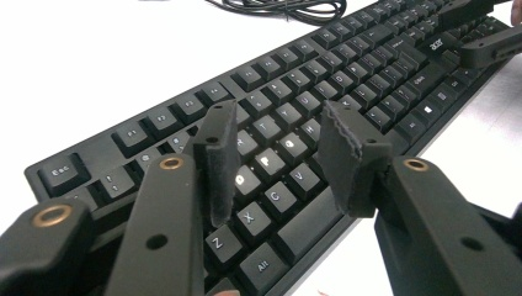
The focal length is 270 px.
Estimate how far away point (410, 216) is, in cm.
6.3
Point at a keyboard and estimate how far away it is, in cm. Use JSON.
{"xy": [374, 63], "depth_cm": 21.2}
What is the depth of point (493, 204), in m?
0.182
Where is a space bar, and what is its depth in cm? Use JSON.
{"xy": [307, 227], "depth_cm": 13.7}
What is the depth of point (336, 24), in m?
0.233
